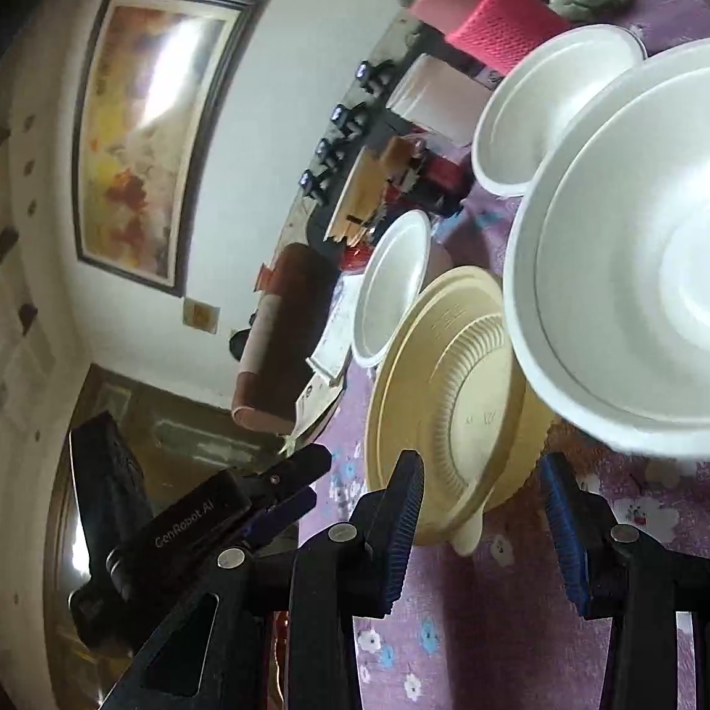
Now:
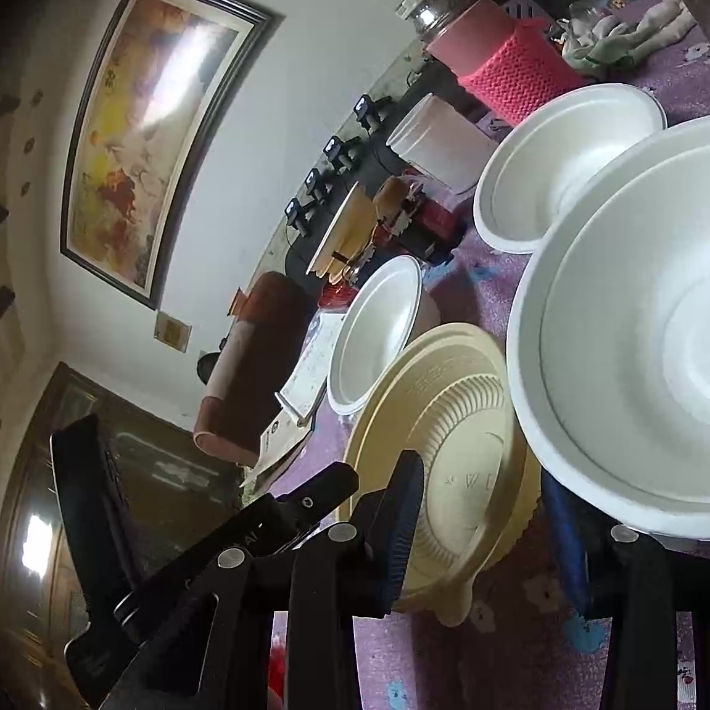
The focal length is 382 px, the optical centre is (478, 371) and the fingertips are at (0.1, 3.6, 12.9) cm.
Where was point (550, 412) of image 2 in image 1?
[547, 347]
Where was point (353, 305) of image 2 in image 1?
[369, 263]
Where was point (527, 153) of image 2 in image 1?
[521, 99]
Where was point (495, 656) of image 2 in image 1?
[513, 588]
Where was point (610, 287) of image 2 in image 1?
[603, 220]
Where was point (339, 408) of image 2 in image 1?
[363, 361]
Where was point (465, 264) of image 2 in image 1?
[473, 213]
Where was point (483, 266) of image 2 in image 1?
[489, 213]
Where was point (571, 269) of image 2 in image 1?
[562, 205]
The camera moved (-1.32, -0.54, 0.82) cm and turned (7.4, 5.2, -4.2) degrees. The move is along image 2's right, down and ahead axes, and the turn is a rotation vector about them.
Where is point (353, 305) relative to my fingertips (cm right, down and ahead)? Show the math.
In image 1: (369, 263)
Lens distortion: small
Without the rotation = (369, 263) rotated by (-7.4, -5.2, 4.2) degrees = (341, 303)
Parallax in x = 341 - 353 = -12 px
Pixels from centre = 341 - 478 = -137 px
Depth = (focal length * move right - pixels from centre * move ahead) / parallax = (382 * (-1.32) - (-137) * 0.82) / (-12) = (-504.24 - (-112.34)) / (-12) = -391.9 / (-12) = 32.7 cm
Right of the camera ~ -11.2 cm
Down from the camera ~ -6.0 cm
From the fingertips = (right, down, depth) - fingertips = (-11.2, -6.0, 32.7) - (0.1, 3.6, 12.9) = (-11.3, -9.6, 19.8) cm
If I closed now, would that point be between the fingertips? no
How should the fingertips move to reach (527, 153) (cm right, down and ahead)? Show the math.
In image 1: (521, 99)
Lens distortion: too large to triangulate
Depth by eye ~ 23.6 cm
Right of the camera ~ 3.5 cm
Down from the camera ~ -15.4 cm
From the fingertips = (right, down, depth) - fingertips = (3.5, -15.4, 23.6) - (0.1, 3.6, 12.9) = (3.4, -19.0, 10.7) cm
If I closed now, would that point be between the fingertips? no
